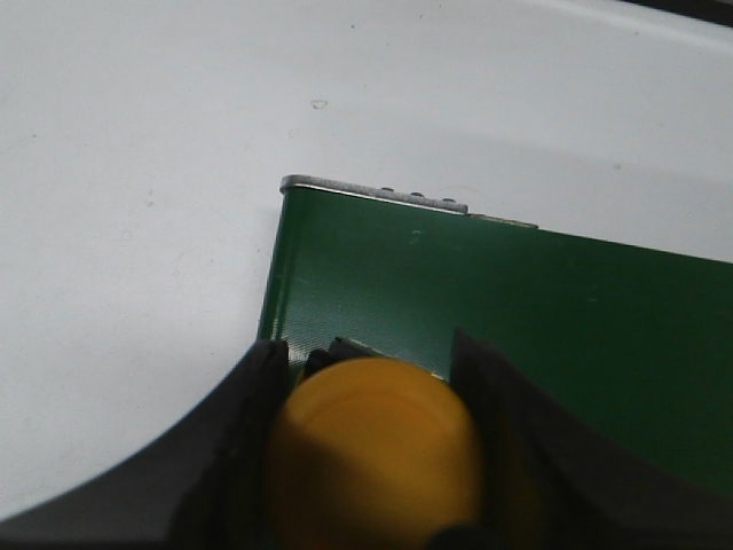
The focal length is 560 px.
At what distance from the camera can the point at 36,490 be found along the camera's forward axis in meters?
0.260

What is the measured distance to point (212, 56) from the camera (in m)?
0.321

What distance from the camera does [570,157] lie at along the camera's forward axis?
334 millimetres

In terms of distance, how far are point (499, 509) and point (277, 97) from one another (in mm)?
270

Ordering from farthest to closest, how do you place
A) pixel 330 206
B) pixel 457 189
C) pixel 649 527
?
pixel 457 189
pixel 330 206
pixel 649 527

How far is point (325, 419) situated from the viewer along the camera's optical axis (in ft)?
0.331

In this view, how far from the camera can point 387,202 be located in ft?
0.789

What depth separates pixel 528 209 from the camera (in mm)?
323

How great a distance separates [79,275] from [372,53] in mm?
203

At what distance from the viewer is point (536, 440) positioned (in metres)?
0.082

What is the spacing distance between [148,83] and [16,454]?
0.198m

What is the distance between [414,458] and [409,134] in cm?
25.0

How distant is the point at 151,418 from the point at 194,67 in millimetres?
190

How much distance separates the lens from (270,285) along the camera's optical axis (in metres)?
0.231

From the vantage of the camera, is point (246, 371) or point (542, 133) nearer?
point (246, 371)

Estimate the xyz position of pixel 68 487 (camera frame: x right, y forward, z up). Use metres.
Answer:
(-0.139, 0.263, -0.110)

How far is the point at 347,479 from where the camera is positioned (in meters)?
0.097

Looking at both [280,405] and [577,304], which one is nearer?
[280,405]

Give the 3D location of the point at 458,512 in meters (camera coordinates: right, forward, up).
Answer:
(0.016, 0.097, -0.045)

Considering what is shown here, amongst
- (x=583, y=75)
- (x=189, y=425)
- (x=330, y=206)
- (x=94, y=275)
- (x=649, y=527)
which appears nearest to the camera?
(x=649, y=527)

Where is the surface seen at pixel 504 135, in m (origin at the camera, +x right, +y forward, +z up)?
(0.081, 0.333, 0.067)

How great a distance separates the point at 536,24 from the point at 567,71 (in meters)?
0.036

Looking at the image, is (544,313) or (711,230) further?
(711,230)
